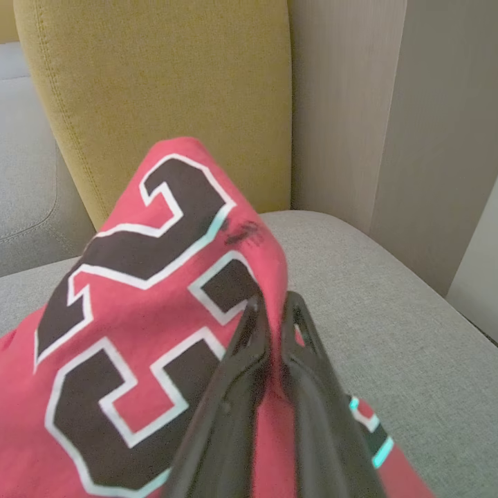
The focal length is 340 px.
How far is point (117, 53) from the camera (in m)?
0.342
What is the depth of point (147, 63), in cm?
35.7
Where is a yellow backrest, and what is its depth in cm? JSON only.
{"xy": [155, 71], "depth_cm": 36.3}
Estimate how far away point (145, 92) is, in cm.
37.2
